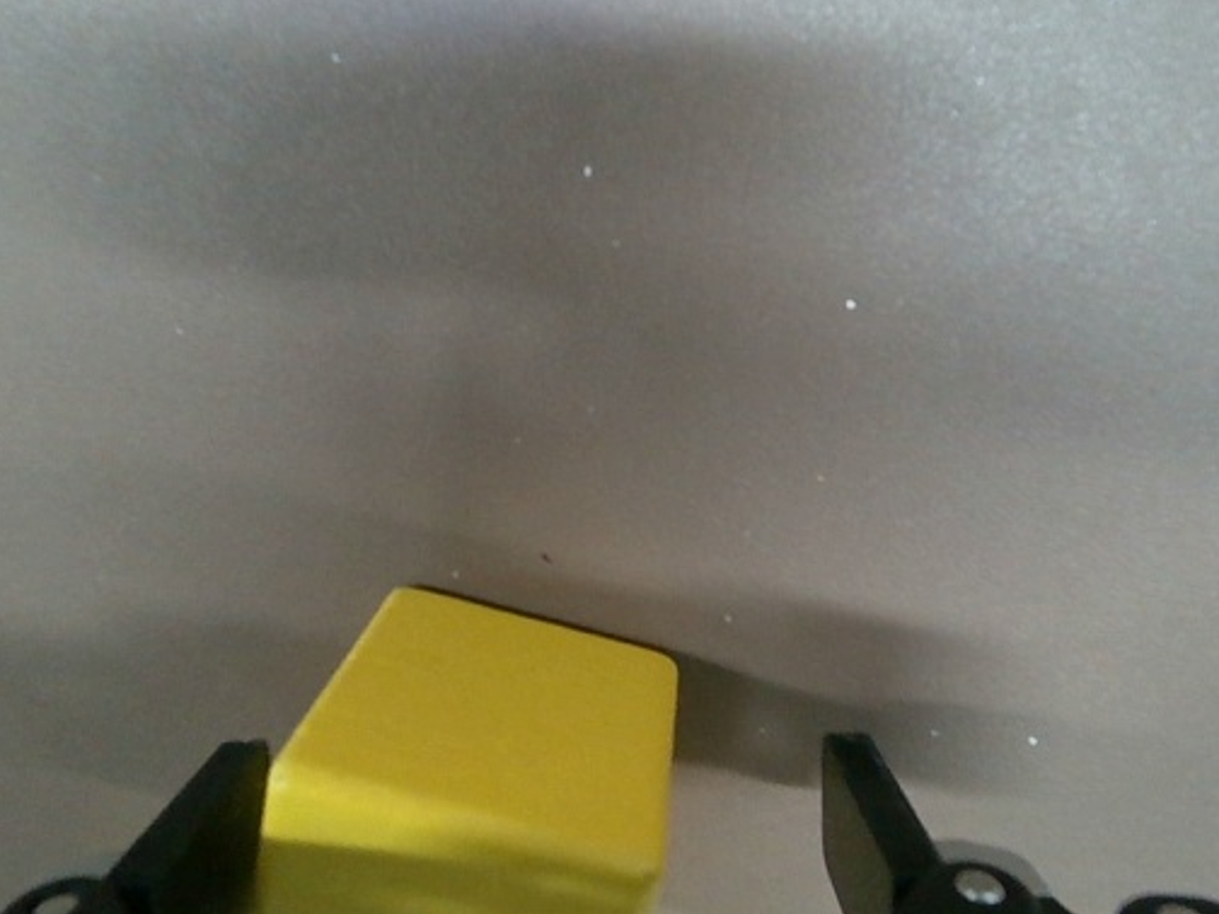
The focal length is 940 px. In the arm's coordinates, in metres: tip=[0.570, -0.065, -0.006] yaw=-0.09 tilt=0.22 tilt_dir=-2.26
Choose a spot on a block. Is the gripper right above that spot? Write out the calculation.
Block: at (468, 828)
Where the gripper would land: (549, 755)
Error right in the image ≈ -0.003 m
Error up in the image ≈ 0.020 m (measured in the arm's xy plane; from this camera angle, the point appears below the landing spot)
Image right, in the arm's axes = (cos(yaw), sin(yaw)) = (cos(-0.09), sin(-0.09)) = (0.996, -0.090)
Image up, in the arm's axes = (-sin(yaw), cos(yaw)) = (0.090, 0.996)
Move = error right * image right + error up * image up = -0.003 * (0.996, -0.090) + 0.020 * (0.090, 0.996) = (-0.001, 0.020) m
New position = tip + move = (0.570, -0.065) + (-0.001, 0.020) = (0.569, -0.045) m
Length of the move = sqrt((-0.001)^2 + 0.020^2) = 0.02002 m
Lined up (within 0.02 m)? 0.02002 >= 0.02, so no
